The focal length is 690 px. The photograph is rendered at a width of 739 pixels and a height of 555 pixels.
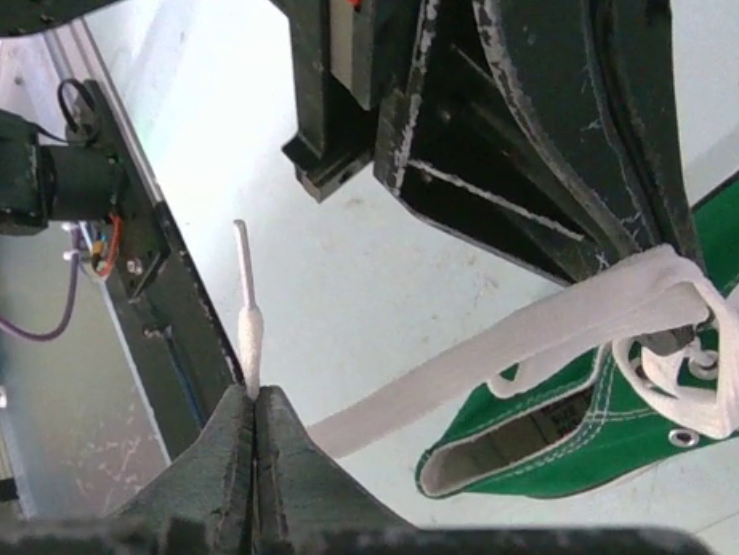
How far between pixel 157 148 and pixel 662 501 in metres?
0.42

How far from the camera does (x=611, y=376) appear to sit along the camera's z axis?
24.0cm

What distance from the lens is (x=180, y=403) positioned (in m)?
0.52

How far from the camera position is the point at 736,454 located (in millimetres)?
271

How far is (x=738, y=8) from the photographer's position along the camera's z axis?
0.27 m

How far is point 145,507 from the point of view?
7.9 centimetres

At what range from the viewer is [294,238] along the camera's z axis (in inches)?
16.91

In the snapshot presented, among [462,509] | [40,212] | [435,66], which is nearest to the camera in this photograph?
[435,66]

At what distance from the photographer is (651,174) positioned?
0.510ft

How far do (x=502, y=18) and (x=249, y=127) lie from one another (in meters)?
0.36

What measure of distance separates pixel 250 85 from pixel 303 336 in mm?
167

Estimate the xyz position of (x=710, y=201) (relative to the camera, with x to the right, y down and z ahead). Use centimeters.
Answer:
(11.0, -2.4, 24.7)

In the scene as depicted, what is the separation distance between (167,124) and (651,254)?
0.44 meters

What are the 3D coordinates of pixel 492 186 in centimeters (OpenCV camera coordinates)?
(2.8, -2.1, 17.1)

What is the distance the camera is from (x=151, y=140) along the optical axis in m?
0.54

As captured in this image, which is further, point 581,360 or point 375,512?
point 581,360

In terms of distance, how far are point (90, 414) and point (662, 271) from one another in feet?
1.97

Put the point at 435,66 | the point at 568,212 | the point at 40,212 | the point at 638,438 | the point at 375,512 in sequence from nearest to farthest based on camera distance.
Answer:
the point at 375,512, the point at 435,66, the point at 568,212, the point at 638,438, the point at 40,212

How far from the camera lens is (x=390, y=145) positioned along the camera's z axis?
0.17 m

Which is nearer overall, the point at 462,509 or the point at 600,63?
the point at 600,63

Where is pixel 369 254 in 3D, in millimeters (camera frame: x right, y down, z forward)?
(-2, -12, 387)

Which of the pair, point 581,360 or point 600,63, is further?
point 581,360

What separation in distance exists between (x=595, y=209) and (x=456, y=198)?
4.4 centimetres
